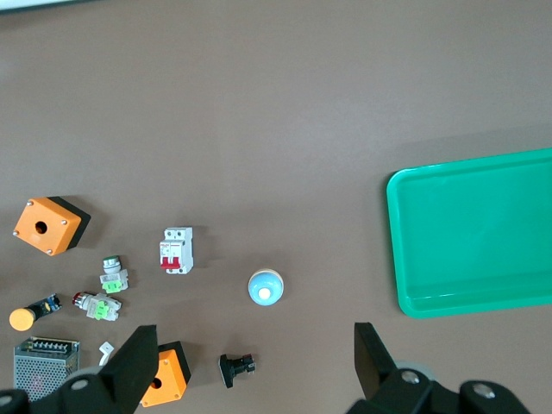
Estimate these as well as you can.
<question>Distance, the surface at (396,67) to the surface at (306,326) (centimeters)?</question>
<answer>about 49 centimeters</answer>
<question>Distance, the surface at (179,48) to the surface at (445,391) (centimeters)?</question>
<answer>about 62 centimeters</answer>
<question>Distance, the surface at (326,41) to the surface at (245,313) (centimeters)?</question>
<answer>about 50 centimeters</answer>
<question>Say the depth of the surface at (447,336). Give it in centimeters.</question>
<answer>about 61 centimeters</answer>
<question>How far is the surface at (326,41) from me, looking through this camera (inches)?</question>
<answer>about 22 inches</answer>
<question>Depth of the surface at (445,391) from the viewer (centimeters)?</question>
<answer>about 11 centimeters</answer>
